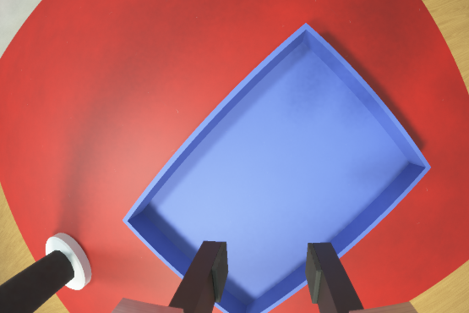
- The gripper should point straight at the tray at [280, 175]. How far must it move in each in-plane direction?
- Right 0.5 inches and up 0.5 inches
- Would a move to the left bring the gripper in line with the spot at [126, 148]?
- Yes
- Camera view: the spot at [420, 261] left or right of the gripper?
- Right
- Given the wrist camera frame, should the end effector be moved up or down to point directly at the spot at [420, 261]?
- Down
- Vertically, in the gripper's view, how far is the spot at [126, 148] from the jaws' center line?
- Up 1.6 inches
